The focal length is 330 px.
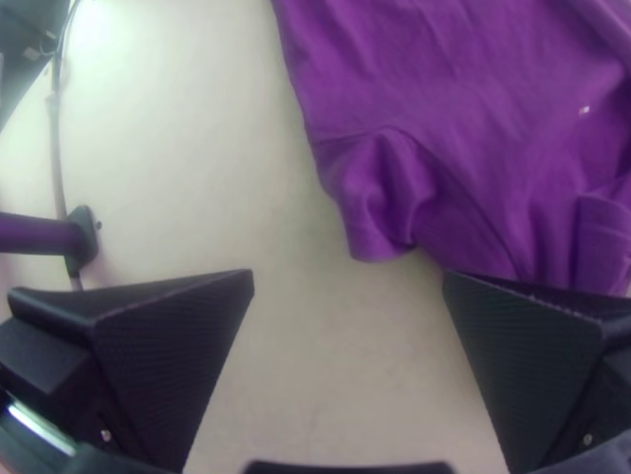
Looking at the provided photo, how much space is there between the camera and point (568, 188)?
12.4cm

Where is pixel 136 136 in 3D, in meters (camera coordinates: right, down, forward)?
(-0.137, -0.070, 0.211)

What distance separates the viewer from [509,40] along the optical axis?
14.5 cm

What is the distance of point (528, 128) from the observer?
0.125 m

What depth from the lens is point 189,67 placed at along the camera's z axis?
0.202 metres

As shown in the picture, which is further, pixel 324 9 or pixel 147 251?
pixel 147 251

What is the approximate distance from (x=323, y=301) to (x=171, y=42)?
225 mm

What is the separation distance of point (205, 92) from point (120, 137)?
3.33 inches

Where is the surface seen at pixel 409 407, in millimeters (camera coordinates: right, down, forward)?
(50, 100, 163)

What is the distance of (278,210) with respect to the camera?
0.598ft

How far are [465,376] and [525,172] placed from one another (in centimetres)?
11.4

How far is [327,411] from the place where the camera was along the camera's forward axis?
0.571 ft

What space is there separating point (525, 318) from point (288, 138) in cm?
15.6

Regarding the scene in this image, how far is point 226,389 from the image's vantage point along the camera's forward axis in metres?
0.189

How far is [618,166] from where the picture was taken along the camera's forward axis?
0.123m

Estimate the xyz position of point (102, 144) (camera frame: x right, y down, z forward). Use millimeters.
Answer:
(-180, -68, 220)

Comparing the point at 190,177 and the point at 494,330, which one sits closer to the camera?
the point at 494,330

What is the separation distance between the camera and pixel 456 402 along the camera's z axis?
157mm

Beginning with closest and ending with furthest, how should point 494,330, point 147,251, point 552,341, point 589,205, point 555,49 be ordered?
point 552,341, point 494,330, point 589,205, point 555,49, point 147,251

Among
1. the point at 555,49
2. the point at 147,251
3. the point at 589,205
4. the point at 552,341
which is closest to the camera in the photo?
the point at 552,341

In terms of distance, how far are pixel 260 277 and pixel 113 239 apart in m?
0.126

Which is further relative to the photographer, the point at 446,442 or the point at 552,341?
the point at 446,442

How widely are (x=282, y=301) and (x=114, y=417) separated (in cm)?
13.4
